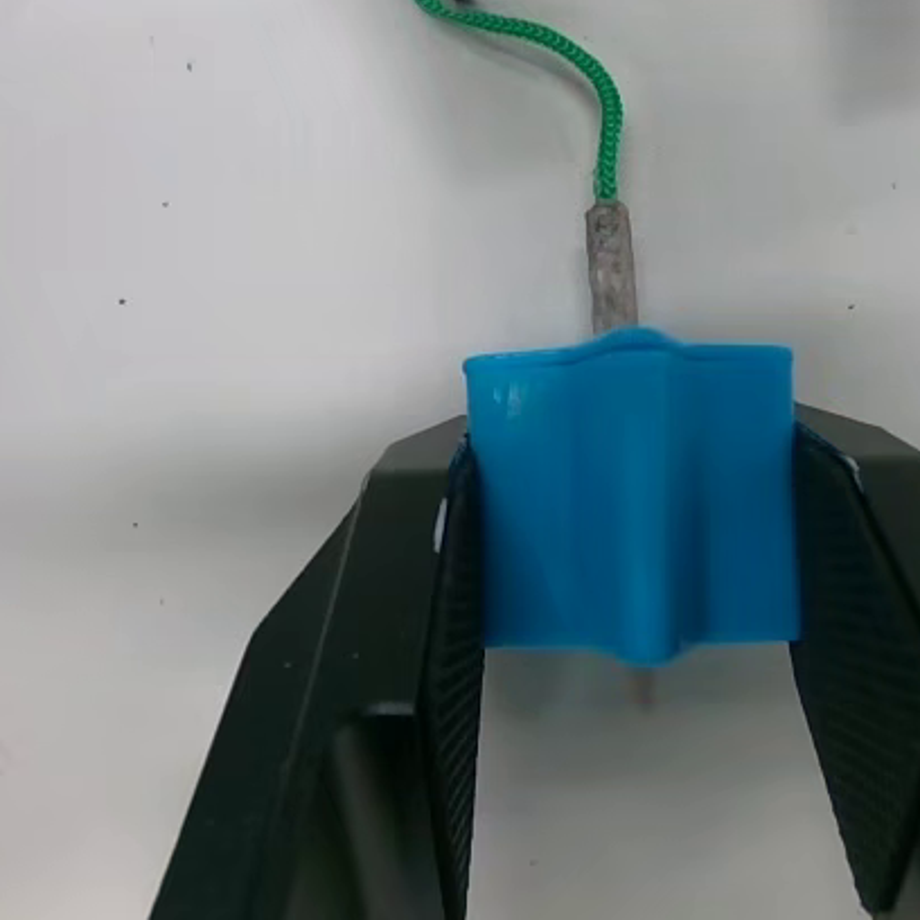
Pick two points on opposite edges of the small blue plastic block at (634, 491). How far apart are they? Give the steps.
Actual size ≈ 3.0 cm
Edges: (626, 330), (643, 664)
Size in pixels = sqrt((643 - 626)^2 + (664 - 330)^2) = 334 px
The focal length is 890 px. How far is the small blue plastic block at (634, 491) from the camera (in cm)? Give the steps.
Distance from the camera = focal length * actual size / size in pixels = 890 * 3.0 / 334 = 8.0 cm
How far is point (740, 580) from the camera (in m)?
0.082
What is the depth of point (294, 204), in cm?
10.7
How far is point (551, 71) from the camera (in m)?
0.107
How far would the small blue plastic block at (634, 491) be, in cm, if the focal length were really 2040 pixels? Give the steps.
Distance from the camera = focal length * actual size / size in pixels = 2040 * 3.0 / 334 = 18.3 cm
